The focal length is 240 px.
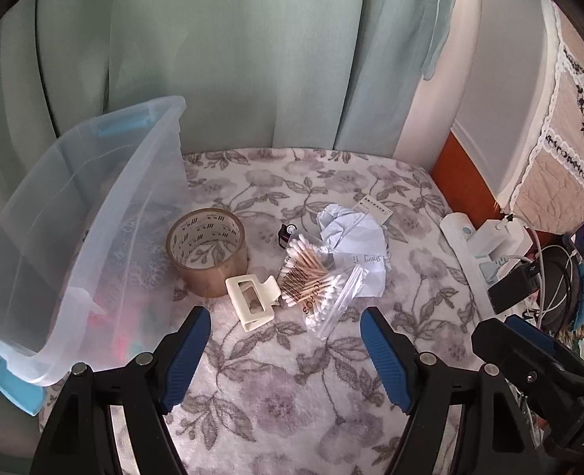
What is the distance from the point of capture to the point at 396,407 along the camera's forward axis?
0.590 feet

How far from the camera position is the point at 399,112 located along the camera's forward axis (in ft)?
1.185

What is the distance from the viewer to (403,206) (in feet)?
1.173

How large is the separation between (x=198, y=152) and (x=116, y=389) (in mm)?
419

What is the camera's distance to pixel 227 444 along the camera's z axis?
0.154m

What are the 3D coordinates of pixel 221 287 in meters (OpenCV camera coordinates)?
(-0.073, 0.051, 0.239)

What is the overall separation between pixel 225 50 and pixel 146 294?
0.312 meters

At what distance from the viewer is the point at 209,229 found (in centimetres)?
28.2

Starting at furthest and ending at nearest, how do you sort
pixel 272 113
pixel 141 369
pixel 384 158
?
pixel 384 158 → pixel 272 113 → pixel 141 369

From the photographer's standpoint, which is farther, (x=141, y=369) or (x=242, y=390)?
(x=242, y=390)

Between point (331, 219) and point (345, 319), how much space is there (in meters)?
0.106

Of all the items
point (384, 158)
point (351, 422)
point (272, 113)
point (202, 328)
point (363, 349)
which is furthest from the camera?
point (384, 158)

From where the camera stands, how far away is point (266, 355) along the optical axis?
0.706ft

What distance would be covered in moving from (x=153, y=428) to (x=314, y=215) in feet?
1.021

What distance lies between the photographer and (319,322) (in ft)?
0.731

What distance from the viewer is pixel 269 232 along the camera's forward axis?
12.24 inches

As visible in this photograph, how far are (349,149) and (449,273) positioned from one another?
0.912 ft

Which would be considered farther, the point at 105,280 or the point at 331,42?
the point at 331,42

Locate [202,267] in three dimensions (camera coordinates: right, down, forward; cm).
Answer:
(-10.7, 3.5, 27.3)

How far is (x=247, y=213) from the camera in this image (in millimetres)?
330

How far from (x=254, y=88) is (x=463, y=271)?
1.334ft
